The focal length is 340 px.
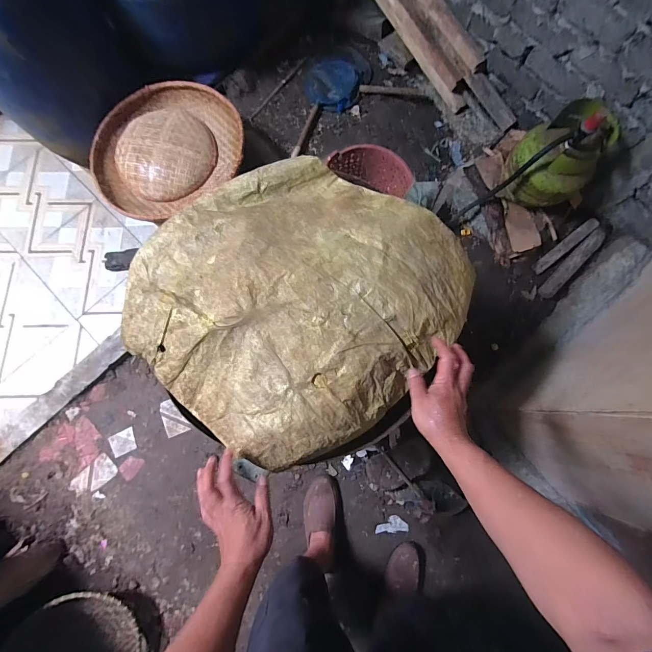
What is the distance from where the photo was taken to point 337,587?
1.15 m

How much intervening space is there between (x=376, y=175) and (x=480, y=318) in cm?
64.5

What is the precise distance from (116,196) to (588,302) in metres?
1.77

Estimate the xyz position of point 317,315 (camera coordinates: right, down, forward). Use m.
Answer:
(-0.014, -0.017, 0.549)

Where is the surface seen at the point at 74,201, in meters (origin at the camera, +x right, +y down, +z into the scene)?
(-1.150, -0.568, 1.573)

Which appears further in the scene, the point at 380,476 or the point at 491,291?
the point at 491,291

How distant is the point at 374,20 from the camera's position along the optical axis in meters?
1.47

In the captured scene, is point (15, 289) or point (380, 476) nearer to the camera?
point (380, 476)

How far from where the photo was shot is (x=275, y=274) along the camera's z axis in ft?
1.87

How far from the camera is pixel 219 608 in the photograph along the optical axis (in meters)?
0.40

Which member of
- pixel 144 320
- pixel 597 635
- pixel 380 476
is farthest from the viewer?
pixel 380 476

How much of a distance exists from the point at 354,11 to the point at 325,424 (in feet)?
5.88

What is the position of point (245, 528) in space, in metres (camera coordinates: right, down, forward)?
(-0.110, 0.277, 0.470)

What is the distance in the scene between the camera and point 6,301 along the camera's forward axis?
1.45 metres

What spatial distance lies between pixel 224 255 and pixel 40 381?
1299 mm

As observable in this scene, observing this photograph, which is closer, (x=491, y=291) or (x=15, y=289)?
(x=491, y=291)

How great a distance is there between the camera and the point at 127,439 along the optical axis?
122.6cm

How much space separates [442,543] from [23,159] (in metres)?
2.37

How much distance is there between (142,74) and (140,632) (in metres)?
2.03

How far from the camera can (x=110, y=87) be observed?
4.359ft

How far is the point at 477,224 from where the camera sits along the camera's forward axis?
1340mm

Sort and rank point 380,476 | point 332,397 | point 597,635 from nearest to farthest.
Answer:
1. point 597,635
2. point 332,397
3. point 380,476

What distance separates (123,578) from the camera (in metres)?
1.11
